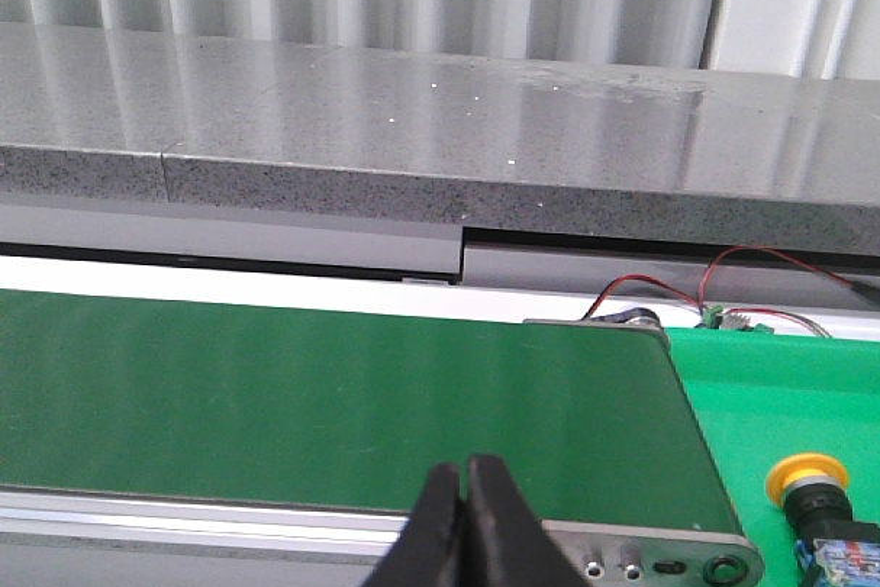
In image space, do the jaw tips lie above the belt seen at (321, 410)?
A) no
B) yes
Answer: A) no
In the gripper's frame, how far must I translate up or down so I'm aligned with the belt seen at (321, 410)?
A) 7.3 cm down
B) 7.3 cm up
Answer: A) 7.3 cm down
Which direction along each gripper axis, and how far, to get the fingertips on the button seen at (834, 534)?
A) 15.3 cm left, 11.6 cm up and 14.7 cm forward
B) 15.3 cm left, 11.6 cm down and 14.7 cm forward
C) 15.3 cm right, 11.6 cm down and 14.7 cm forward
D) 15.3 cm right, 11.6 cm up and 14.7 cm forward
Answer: C) 15.3 cm right, 11.6 cm down and 14.7 cm forward
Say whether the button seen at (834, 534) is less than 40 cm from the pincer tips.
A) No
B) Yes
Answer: B) Yes
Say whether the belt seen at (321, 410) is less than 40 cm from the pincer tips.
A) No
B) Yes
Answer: B) Yes
